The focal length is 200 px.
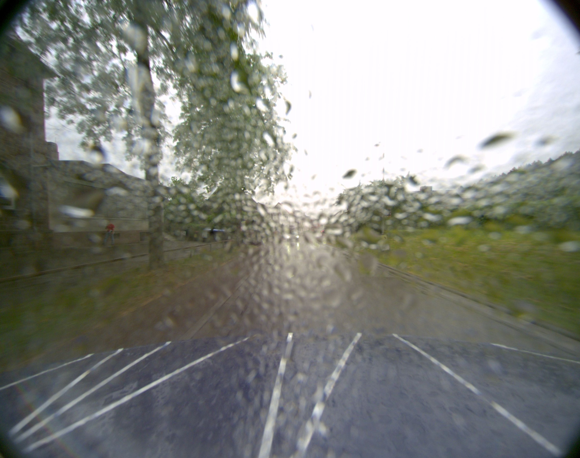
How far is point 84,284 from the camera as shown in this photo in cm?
580

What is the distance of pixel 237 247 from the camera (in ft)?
50.3

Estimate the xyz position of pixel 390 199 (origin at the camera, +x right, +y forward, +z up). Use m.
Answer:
(8.16, 16.67, 2.56)

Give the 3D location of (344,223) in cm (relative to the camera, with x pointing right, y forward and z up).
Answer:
(685, 2598, 94)

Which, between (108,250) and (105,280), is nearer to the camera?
(105,280)

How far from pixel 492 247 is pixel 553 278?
3.61 metres

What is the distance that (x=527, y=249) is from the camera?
22.2 feet

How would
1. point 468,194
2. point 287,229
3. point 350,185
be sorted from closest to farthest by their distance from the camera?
point 350,185 → point 468,194 → point 287,229

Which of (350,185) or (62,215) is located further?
(350,185)

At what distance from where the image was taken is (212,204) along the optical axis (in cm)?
2850

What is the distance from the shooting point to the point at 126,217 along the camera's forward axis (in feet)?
52.9

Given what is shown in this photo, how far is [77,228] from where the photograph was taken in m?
12.5

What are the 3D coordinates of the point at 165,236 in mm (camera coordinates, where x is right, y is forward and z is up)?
(-12833, 20733, -570)

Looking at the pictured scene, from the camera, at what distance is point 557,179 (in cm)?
3312

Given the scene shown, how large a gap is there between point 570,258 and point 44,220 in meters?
21.3

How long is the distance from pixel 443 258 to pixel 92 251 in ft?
59.9

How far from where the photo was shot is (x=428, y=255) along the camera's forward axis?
30.1 feet

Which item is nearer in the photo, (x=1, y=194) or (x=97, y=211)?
(x=1, y=194)

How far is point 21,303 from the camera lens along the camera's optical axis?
4362mm

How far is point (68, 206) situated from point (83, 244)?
2410 mm

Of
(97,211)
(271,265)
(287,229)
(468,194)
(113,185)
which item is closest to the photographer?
(271,265)

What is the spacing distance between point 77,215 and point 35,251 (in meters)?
2.94

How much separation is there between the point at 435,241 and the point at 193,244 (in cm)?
1872
